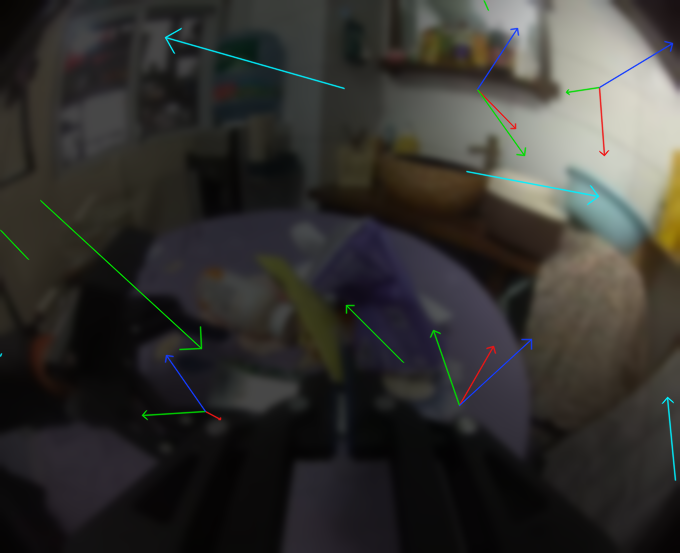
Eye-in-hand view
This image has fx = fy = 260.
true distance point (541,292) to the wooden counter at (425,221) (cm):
37
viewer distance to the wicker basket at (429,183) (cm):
66
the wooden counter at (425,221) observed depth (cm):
68
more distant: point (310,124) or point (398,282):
point (310,124)
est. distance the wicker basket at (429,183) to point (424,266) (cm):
34
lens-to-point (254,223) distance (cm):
59
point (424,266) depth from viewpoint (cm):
45
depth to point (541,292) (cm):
52
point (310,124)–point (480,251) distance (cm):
74
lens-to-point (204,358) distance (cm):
27
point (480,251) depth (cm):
61
